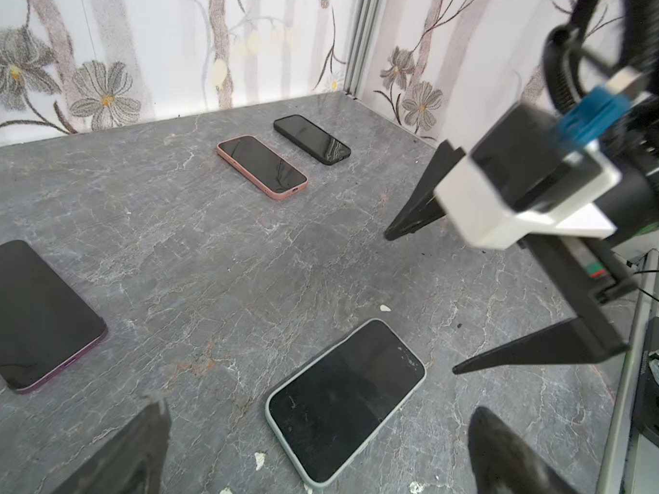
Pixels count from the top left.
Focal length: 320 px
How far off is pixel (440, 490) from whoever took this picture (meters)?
roughly 0.266 meters
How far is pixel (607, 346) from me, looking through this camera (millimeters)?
roughly 157 millimeters
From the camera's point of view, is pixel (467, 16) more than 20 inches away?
yes
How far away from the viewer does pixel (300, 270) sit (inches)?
roughly 15.1 inches
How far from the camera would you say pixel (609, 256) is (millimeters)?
roughly 163 millimeters
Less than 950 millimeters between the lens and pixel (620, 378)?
yes
